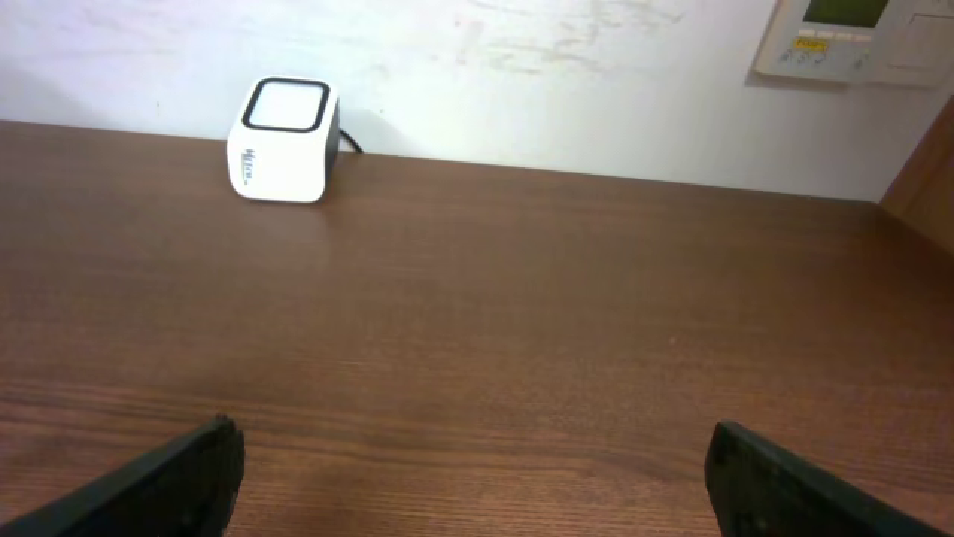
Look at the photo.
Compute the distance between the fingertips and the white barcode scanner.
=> 42.7 centimetres
